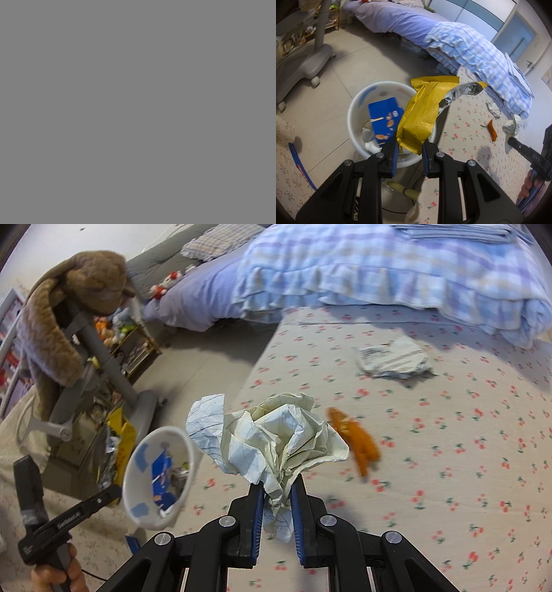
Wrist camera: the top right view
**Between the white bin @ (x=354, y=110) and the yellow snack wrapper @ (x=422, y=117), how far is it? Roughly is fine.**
15 cm

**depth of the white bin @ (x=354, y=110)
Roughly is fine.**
18 cm

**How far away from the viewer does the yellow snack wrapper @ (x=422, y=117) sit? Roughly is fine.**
10 cm

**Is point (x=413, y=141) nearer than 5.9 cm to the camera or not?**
No

